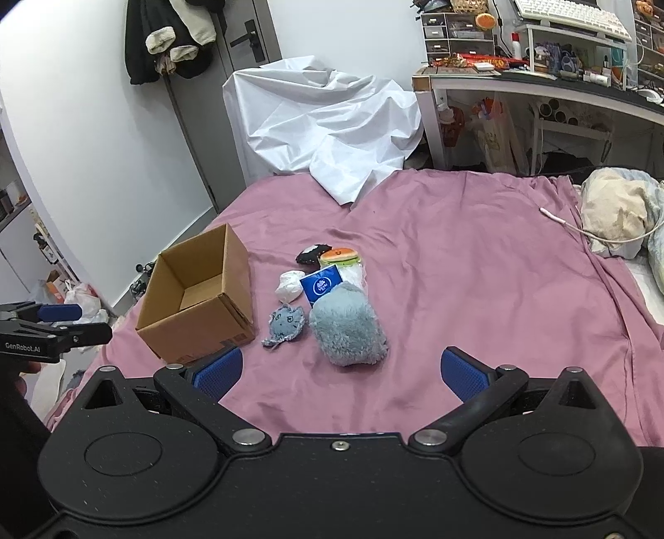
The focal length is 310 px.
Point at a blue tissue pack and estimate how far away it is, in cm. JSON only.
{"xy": [319, 283], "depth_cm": 39.1}
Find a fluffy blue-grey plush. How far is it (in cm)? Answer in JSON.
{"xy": [344, 324], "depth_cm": 30.9}
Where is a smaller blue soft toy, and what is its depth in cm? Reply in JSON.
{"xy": [286, 321], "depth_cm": 39.6}
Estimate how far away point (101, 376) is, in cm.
6.8
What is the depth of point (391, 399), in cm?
30.0
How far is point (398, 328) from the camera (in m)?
0.36
